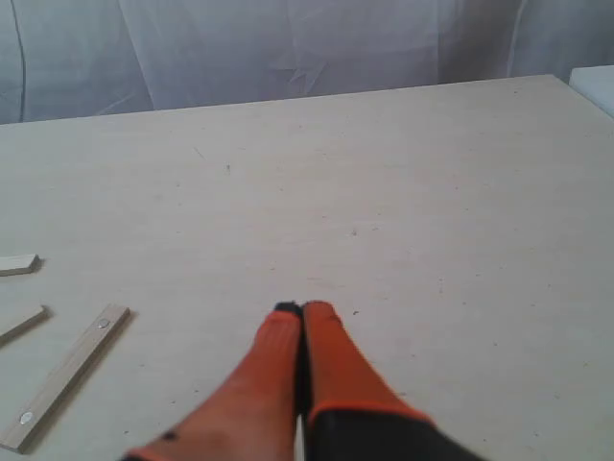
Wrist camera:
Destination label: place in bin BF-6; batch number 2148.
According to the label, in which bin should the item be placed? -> The item should be placed in bin BF-6.
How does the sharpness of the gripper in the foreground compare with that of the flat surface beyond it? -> The gripper is more blurred.
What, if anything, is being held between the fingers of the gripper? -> The gripper does not appear to be holding anything.
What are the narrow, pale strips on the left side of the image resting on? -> The strips are resting on the flat, light-coloured surface.
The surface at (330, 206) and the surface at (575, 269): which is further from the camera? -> the surface at (330, 206)
